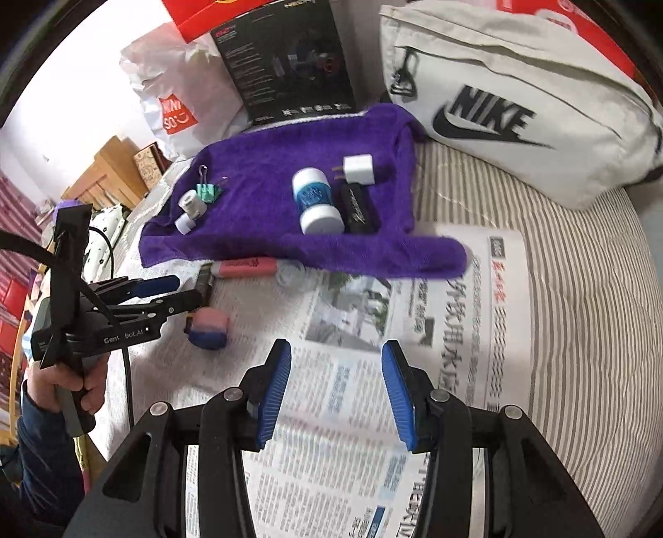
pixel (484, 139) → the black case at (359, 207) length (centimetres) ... 16.5
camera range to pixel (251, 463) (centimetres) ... 14.9
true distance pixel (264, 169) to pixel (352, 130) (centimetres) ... 13.2
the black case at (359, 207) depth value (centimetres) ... 22.7
